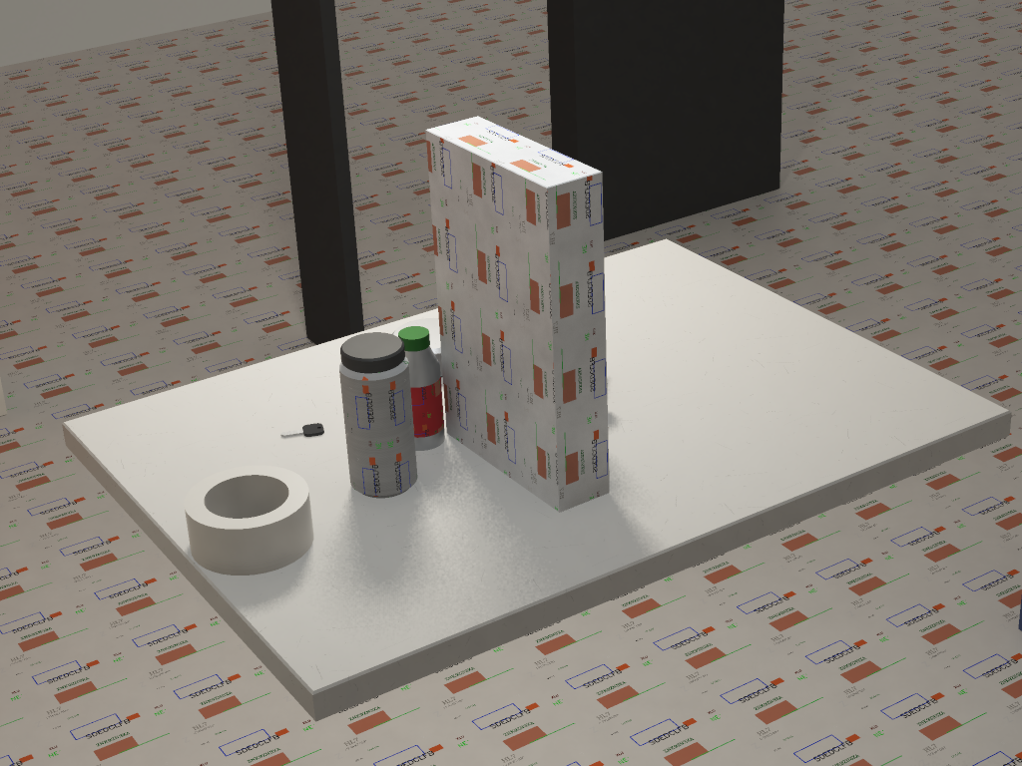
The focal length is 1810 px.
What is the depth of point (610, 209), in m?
4.40
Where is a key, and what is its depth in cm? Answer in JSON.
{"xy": [306, 431], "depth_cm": 181.3}
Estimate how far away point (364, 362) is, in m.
1.63
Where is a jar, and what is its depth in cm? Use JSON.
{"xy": [377, 414], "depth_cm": 164.9}
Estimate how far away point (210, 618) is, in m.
3.05
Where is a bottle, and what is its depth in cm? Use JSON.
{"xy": [424, 388], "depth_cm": 174.4}
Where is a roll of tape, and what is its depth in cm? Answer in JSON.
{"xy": [249, 536], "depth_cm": 157.0}
